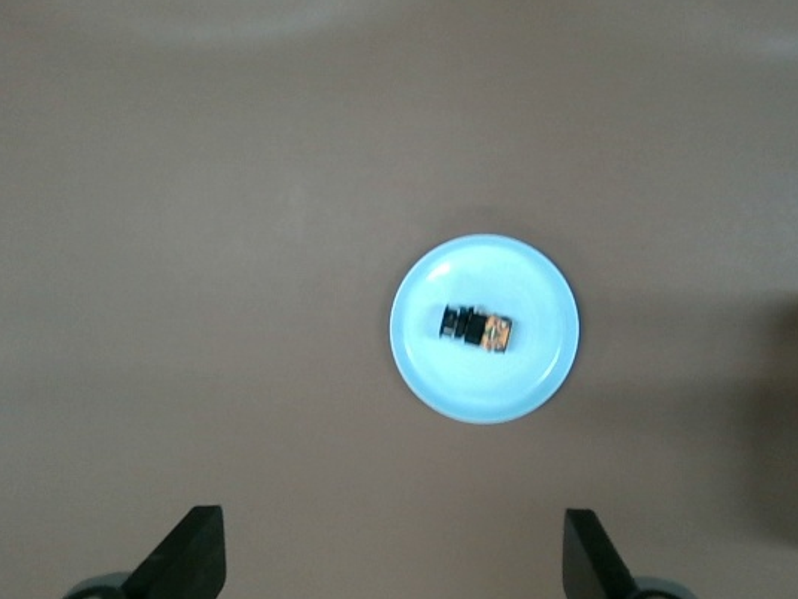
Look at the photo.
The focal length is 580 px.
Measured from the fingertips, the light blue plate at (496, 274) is 17.1 in away.
